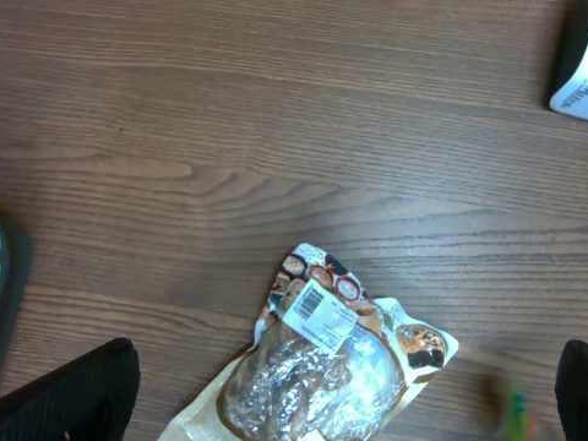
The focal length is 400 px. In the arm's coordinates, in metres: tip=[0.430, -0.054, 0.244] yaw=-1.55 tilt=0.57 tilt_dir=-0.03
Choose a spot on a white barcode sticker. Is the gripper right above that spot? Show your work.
White barcode sticker: at (317, 316)
Going straight down, the gripper lands at: (332, 295)
Gap right in the image ≈ -0.012 m
Gap up in the image ≈ -0.017 m
Image right, in the arm's axes = (cos(yaw), sin(yaw)) = (cos(-1.55), sin(-1.55)) = (0.021, -1.000)
Image up, in the arm's axes = (-sin(yaw), cos(yaw)) = (1.000, 0.021)
Move = gap right × image right + gap up × image up = -0.012 × (0.021, -1.000) + (-0.017) × (1.000, 0.021) = (-0.017, 0.012) m
Target = tip + move = (0.430, -0.054) + (-0.017, 0.012) = (0.413, -0.042) m
Distance to move = √((-0.017)² + 0.012²) = 0.021 m
Lined up (within 0.02 m)? 0.021 ≥ 0.02, so no
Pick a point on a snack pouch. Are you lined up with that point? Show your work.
Snack pouch: at (342, 360)
Going straight down, the gripper lands at: (332, 295)
Gap right in the image ≈ 0.007 m
Gap up in the image ≈ -0.049 m
Image right, in the arm's axes = (cos(yaw), sin(yaw)) = (cos(-1.55), sin(-1.55)) = (0.021, -1.000)
Image up, in the arm's axes = (-sin(yaw), cos(yaw)) = (1.000, 0.021)
Move = gap right × image right + gap up × image up = 0.007 × (0.021, -1.000) + (-0.049) × (1.000, 0.021) = (-0.049, -0.008) m
Target = tip + move = (0.430, -0.054) + (-0.049, -0.008) = (0.381, -0.062) m
Distance to move = √((-0.049)² + (-0.008)²) = 0.050 m
Lined up (within 0.02 m)? 0.050 ≥ 0.02, so no
